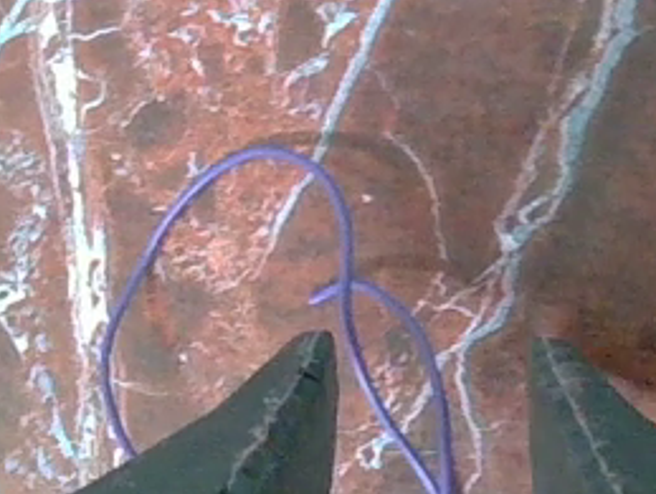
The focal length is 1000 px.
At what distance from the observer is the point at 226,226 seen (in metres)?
0.191

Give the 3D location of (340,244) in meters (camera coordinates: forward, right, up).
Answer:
(0.176, 0.003, 0.000)

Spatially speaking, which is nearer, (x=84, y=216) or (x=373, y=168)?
(x=373, y=168)

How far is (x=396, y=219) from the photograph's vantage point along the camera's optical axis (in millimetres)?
169

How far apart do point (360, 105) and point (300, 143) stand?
1.4 centimetres

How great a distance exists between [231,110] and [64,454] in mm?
86

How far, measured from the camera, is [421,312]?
16.8 centimetres

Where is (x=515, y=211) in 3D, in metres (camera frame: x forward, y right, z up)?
(0.157, 0.030, 0.006)

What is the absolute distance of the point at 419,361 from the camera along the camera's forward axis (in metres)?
0.169

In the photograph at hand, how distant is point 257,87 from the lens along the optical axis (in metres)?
0.184

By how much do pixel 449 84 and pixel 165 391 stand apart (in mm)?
86

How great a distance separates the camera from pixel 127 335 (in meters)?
0.208

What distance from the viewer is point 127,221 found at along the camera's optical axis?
0.674 feet

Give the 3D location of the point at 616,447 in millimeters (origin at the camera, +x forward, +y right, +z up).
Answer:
(99, 29, -20)

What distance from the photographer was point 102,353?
0.212 m

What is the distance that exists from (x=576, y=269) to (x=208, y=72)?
0.081 m

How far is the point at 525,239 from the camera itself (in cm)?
15.6

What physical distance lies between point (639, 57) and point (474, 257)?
0.041 m

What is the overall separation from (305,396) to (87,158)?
109 millimetres
